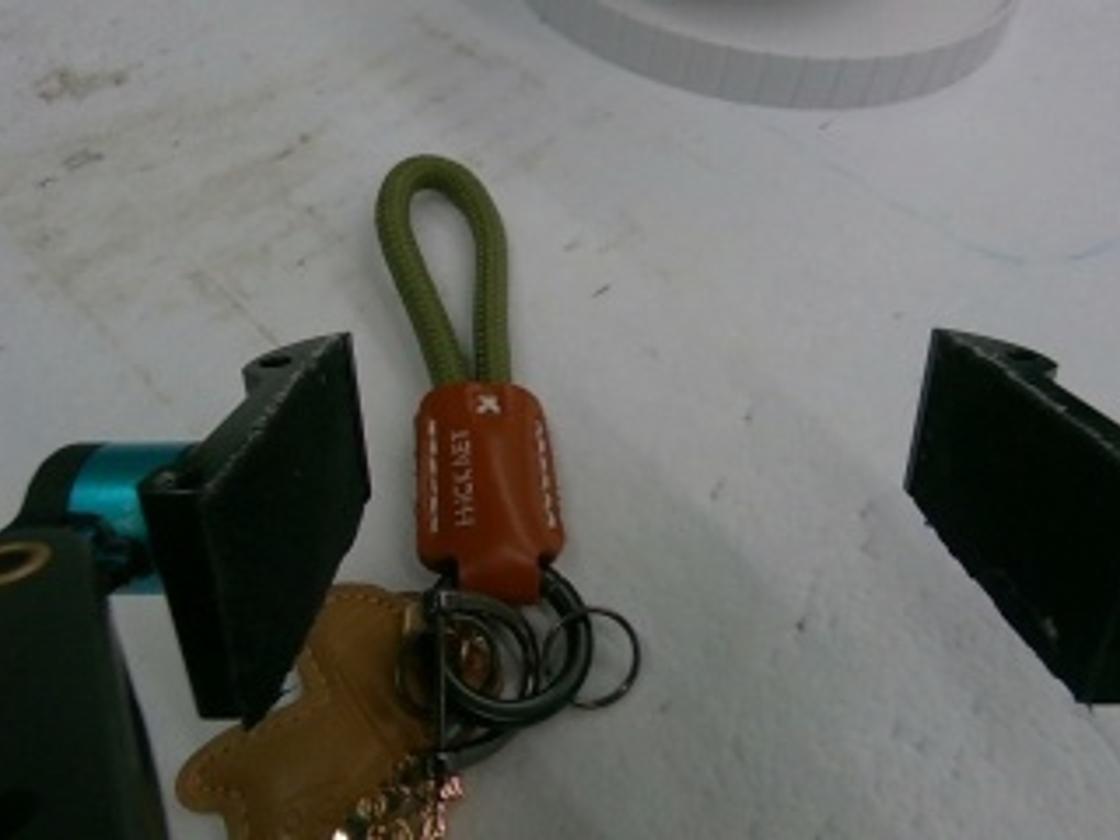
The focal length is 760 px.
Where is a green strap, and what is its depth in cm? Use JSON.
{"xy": [425, 173], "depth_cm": 17.3}
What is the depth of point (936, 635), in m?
0.13
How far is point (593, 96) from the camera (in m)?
0.20
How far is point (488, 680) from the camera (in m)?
0.12
